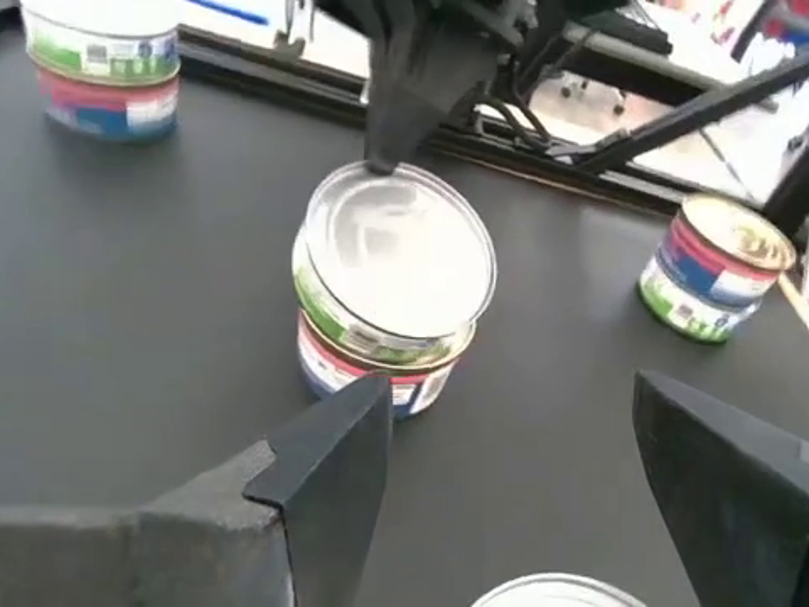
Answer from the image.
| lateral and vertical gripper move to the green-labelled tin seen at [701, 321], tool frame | 16.0 cm right and 8.5 cm down |
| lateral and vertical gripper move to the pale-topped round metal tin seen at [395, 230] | 3.9 cm left and 0.7 cm up |
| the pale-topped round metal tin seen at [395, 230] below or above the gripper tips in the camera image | above |
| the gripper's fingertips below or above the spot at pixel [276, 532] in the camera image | above |
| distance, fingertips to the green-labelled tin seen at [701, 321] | 32.3 cm |
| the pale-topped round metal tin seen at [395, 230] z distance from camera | 23.6 cm |
